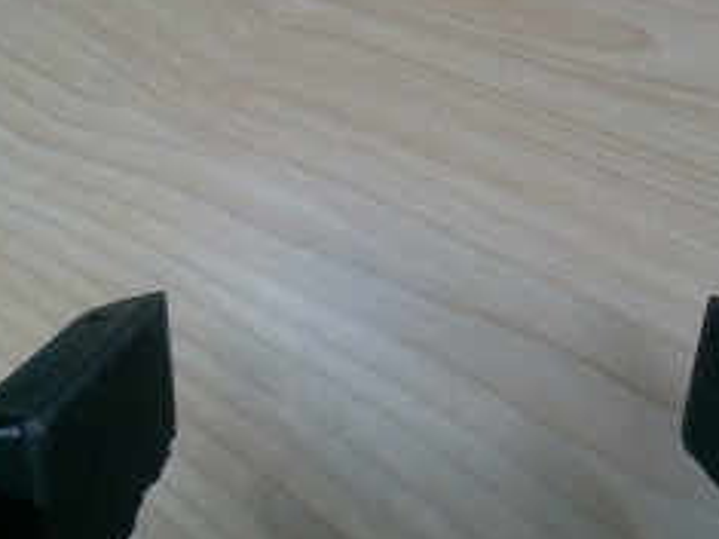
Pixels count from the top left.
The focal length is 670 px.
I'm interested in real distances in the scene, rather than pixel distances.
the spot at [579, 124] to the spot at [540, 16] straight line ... 4 cm
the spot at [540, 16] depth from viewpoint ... 19 cm
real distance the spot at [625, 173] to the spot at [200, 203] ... 10 cm
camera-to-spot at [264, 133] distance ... 17 cm
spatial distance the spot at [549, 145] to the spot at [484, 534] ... 9 cm
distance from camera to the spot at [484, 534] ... 11 cm
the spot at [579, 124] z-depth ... 16 cm
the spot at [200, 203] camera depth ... 16 cm
